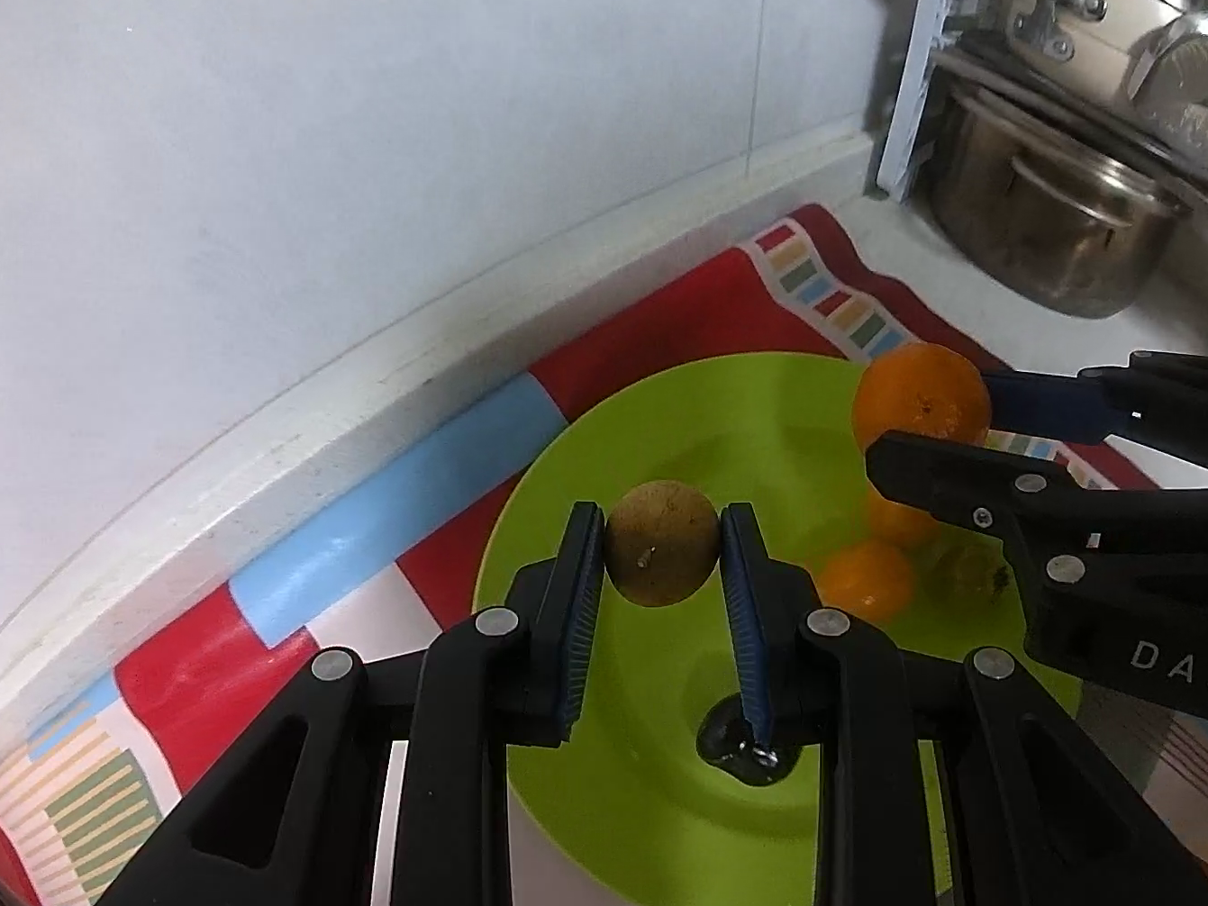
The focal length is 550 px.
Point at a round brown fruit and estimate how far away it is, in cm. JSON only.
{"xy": [662, 552], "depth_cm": 10.8}
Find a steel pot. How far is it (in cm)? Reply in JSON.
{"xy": [1056, 226], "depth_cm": 26.0}
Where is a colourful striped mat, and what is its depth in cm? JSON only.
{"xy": [245, 657], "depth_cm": 14.7}
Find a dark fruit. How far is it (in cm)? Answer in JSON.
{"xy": [740, 747], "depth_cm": 12.8}
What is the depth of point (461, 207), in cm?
18.2
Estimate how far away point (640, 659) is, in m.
0.166
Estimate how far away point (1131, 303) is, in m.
0.306
